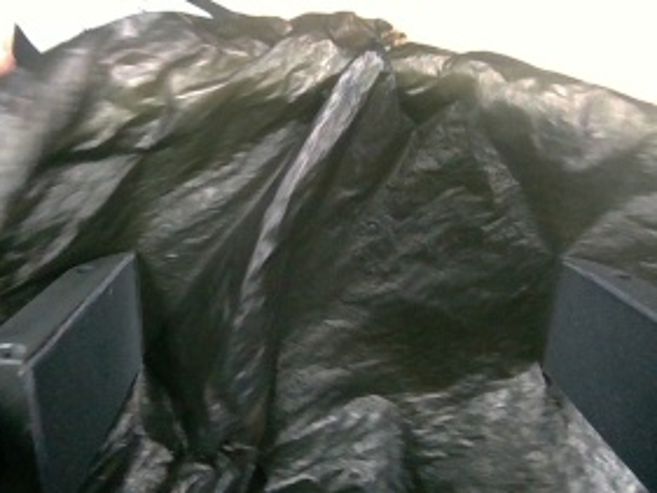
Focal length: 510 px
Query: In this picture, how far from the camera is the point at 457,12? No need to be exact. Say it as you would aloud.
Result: Thirty-four centimetres
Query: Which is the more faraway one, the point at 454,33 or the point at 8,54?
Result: The point at 454,33
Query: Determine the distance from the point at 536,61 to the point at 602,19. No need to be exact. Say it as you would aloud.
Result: Six centimetres
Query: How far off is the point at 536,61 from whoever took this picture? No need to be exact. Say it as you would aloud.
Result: Thirty-three centimetres
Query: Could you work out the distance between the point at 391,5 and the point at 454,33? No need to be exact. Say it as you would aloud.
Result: Four centimetres
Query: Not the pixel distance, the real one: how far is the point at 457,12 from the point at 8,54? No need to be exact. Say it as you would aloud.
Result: Twenty-seven centimetres
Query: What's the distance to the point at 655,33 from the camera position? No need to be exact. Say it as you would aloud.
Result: Thirty-five centimetres
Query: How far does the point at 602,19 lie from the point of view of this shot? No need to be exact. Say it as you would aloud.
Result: Thirty-five centimetres
